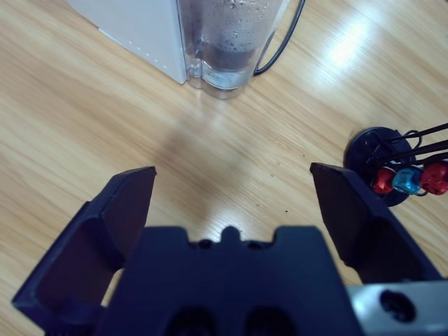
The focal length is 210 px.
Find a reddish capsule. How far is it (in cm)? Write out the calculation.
Location: (435, 178)
Opposite edges: (434, 163), (434, 194)
Size in the image = 194 − 163 = 31 px
Actual size ≈ 3.0 cm
Distance from the camera = focal length × actual size / size in the image = 210 × 3.0 / 31 = 20.3 cm
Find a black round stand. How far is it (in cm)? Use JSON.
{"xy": [371, 145], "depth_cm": 28.3}
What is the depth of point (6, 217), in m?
0.23
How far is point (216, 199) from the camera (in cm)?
25.9
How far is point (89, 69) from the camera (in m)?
0.25
